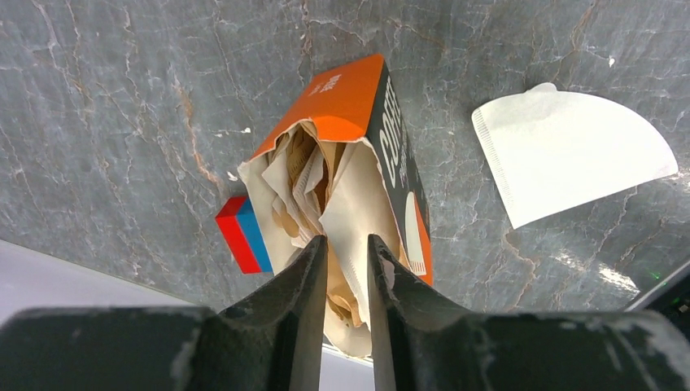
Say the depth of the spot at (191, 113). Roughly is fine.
Around 28 cm.

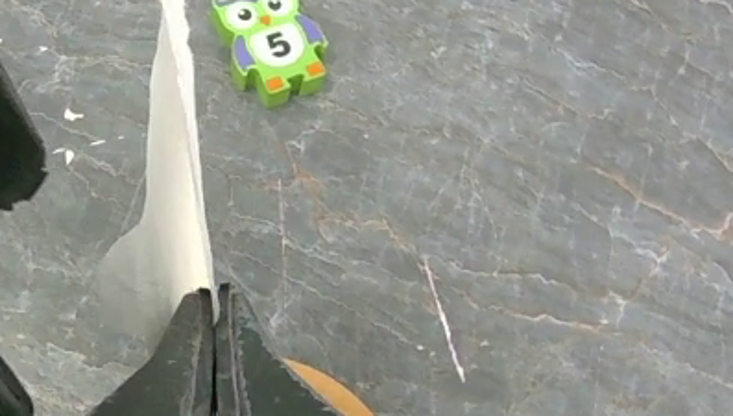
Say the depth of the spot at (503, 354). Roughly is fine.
Around 44 cm.

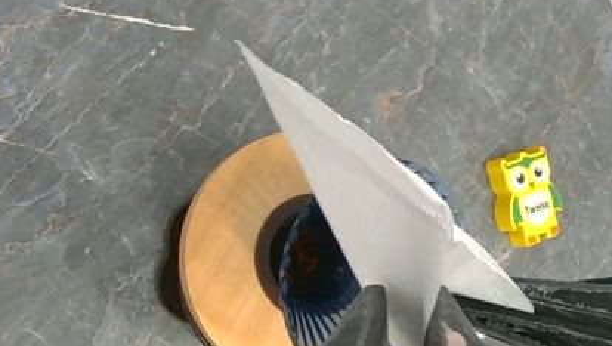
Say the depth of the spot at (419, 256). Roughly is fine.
Around 15 cm.

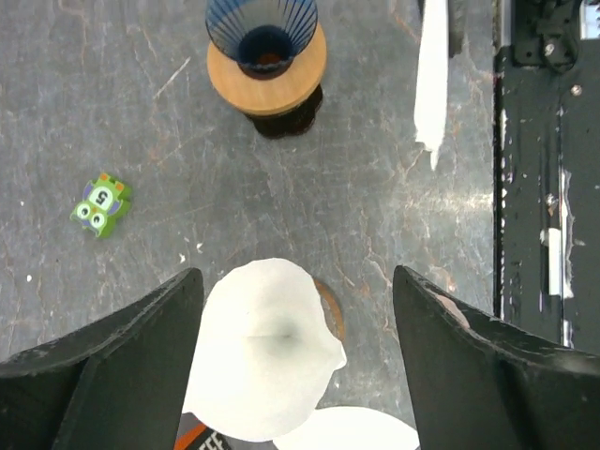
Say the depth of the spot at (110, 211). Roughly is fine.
Around 48 cm.

